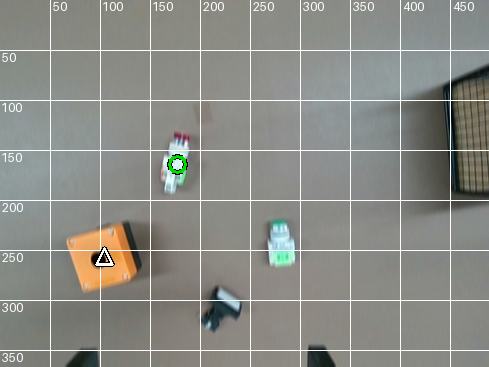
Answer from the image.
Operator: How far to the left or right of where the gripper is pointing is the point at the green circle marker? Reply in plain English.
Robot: Best guess: 6.0 cm to the left.
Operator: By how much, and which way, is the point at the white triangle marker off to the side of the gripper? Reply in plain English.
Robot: From here, 15.9 cm to the left.
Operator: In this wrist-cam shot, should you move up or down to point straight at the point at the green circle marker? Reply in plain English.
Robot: Move up in the image.
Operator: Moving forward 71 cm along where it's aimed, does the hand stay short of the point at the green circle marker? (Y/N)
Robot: N
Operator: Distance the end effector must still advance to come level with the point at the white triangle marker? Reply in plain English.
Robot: 31.8 cm along the approach axis.
